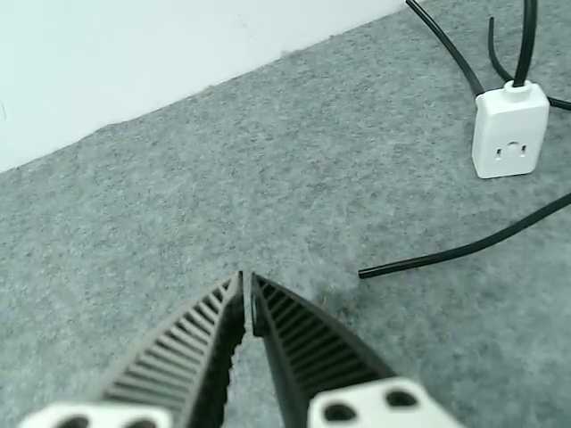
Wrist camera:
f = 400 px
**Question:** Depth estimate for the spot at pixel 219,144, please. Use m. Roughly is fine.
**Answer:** 0.33m.

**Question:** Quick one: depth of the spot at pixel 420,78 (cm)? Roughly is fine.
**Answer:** 31cm.

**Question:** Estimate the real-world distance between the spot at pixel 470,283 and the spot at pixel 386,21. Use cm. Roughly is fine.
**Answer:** 28cm.

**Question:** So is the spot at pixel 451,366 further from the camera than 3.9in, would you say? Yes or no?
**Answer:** Yes.

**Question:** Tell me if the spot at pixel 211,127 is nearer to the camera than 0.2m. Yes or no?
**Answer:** No.

